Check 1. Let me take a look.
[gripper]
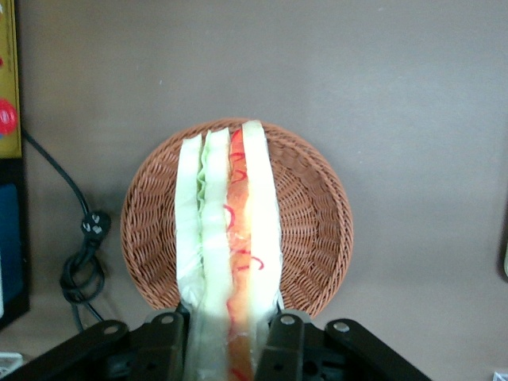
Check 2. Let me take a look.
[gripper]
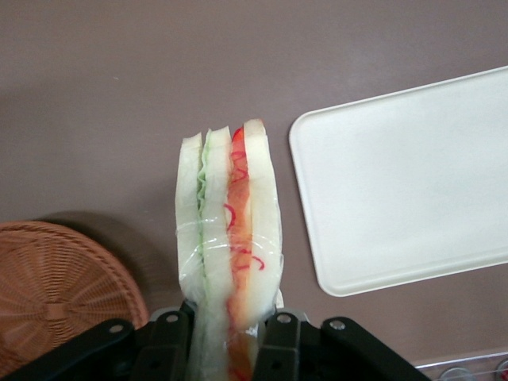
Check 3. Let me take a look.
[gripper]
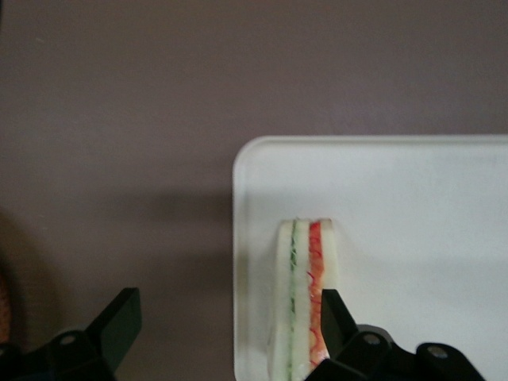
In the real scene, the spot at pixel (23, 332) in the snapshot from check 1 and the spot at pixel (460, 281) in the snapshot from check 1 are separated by 66.4 cm, point to point.
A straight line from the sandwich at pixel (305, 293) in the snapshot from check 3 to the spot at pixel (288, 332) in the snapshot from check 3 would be 3.3 cm long.
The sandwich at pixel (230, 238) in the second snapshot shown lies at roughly 13.3 cm from the camera.
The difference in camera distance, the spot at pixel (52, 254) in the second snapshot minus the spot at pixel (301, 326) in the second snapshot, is 31.5 cm.
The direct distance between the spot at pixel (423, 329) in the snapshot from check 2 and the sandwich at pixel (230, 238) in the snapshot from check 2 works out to 46.4 cm.
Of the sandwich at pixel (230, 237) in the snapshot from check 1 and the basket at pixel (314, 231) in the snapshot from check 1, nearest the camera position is the sandwich.
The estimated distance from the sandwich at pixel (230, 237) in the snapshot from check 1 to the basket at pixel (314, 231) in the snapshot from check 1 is 30.6 cm.
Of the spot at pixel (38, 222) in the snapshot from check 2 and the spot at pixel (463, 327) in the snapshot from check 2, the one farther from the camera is the spot at pixel (463, 327) in the snapshot from check 2.
